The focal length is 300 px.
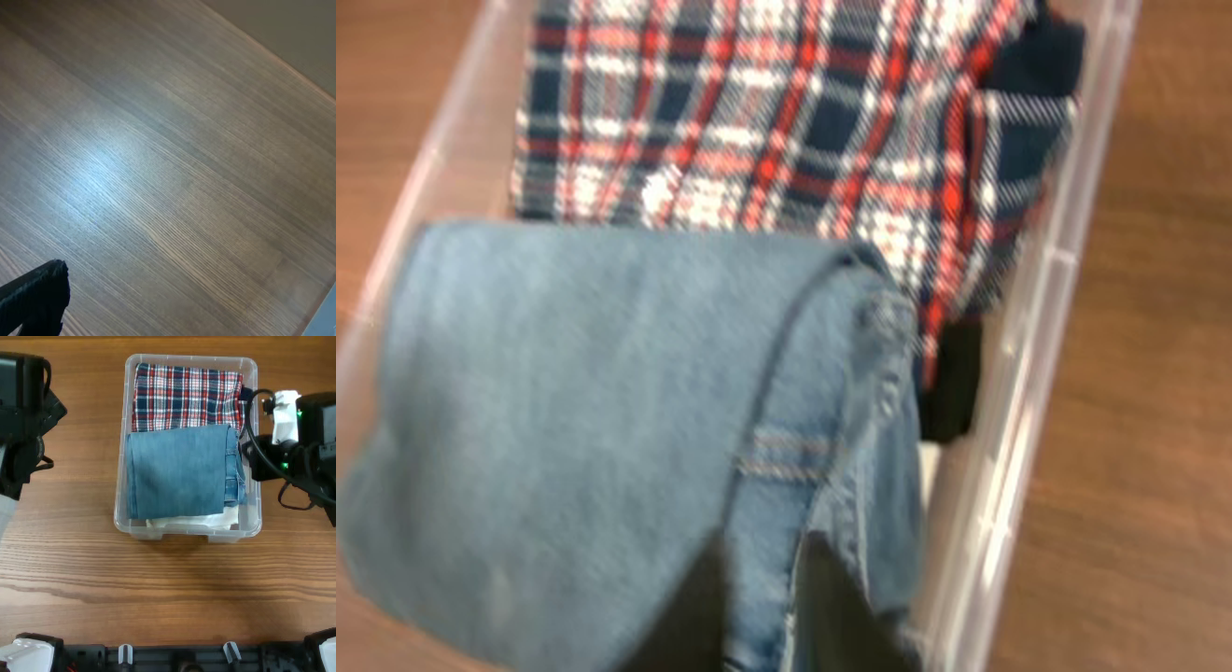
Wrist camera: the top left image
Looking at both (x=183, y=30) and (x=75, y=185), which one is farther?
(x=183, y=30)

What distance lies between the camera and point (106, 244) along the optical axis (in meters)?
0.409

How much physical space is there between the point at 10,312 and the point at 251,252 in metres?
0.369

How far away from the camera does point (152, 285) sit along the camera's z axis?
1.279 feet

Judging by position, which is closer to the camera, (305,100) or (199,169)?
(199,169)

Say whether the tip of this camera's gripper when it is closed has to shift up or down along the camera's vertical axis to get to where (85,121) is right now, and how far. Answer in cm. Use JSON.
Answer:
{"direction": "up", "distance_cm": 10.4}

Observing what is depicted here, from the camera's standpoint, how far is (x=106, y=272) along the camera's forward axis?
396mm

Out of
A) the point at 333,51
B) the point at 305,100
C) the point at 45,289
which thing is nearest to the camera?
the point at 45,289

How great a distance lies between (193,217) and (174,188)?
0.051m

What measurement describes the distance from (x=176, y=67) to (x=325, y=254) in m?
0.374

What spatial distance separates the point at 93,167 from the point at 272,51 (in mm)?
368

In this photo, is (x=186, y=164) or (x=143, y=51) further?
(x=143, y=51)

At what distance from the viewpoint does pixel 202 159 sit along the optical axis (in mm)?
452

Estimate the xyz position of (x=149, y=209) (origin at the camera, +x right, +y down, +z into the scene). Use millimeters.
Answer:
(-24, 57, 425)

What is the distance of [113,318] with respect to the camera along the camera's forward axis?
0.377m

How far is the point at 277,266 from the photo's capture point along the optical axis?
396 mm

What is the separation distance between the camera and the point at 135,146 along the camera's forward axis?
1.504ft

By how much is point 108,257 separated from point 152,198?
0.094 meters

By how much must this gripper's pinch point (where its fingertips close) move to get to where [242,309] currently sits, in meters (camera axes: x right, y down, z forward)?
(0.082, 0.148, 0.284)

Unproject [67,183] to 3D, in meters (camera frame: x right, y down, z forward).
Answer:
(-0.133, 0.021, 0.438)

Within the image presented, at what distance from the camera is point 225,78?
0.506 meters

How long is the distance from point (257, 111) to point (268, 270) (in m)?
0.249

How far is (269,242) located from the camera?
40.8cm

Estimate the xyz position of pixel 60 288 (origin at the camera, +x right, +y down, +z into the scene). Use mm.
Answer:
(-32, 36, 98)

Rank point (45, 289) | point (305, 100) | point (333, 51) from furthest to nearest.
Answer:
point (305, 100), point (333, 51), point (45, 289)

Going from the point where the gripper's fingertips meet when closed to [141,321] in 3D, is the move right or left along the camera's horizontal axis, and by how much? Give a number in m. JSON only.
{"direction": "left", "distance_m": 0.046}

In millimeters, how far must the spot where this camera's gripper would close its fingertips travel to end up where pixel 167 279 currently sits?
318
